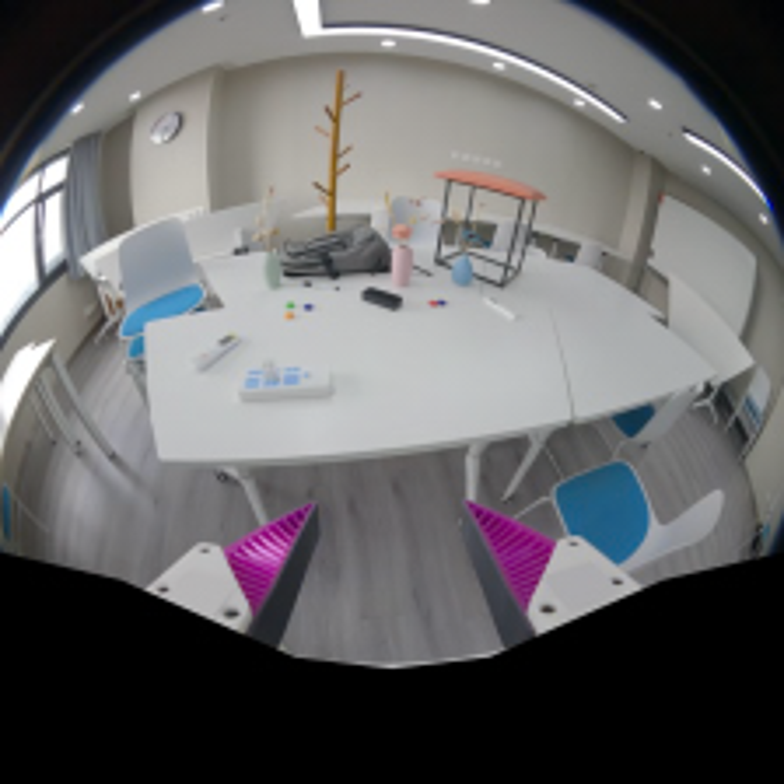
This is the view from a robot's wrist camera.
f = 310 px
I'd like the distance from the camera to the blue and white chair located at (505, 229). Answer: Roughly 247.6 centimetres.
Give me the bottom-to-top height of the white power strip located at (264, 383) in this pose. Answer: I'd say 6.2 centimetres.
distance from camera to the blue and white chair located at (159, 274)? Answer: About 110.2 centimetres.
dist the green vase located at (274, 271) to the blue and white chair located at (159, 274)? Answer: Close to 74.6 centimetres.
